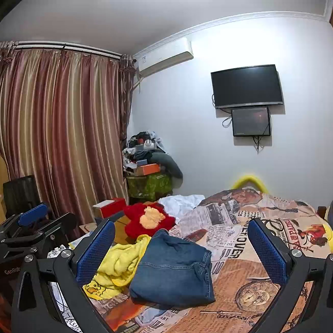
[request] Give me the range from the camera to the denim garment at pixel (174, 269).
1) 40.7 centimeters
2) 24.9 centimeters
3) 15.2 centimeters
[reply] 1
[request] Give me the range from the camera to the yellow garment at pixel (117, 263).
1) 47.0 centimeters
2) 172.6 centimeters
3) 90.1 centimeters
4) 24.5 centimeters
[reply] 1
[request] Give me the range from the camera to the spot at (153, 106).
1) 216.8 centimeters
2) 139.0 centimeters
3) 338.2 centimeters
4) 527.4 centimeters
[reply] 1
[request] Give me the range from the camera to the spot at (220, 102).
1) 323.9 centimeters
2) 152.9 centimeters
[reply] 2
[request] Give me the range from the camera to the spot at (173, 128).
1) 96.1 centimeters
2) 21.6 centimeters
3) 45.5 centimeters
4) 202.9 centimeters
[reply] 4
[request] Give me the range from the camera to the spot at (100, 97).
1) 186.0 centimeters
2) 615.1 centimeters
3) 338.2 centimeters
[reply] 1
